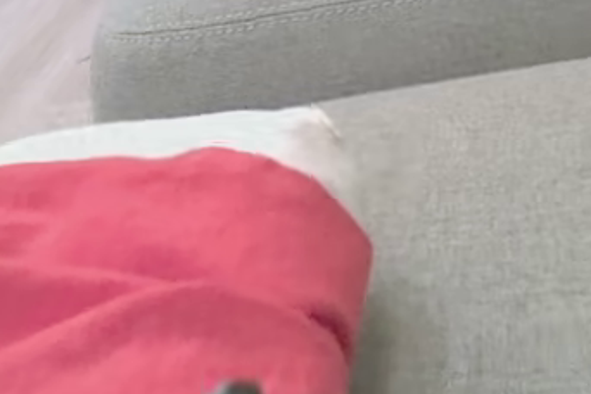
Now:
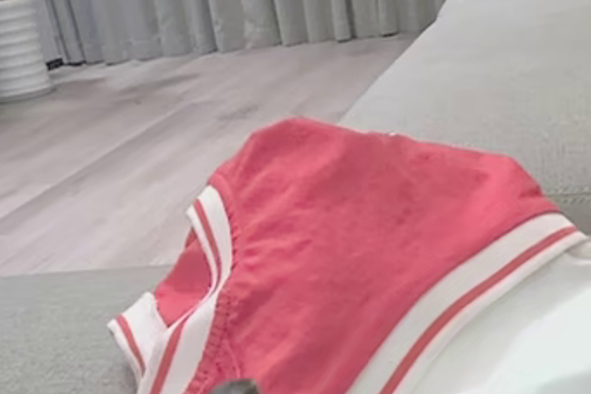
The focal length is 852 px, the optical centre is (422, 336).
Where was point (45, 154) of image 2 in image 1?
out of view
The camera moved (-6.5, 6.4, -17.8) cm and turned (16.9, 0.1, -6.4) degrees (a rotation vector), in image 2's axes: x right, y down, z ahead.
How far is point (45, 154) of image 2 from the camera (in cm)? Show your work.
Same point in image 1: out of view, so can't triangulate
Depth ≈ 243.4 cm
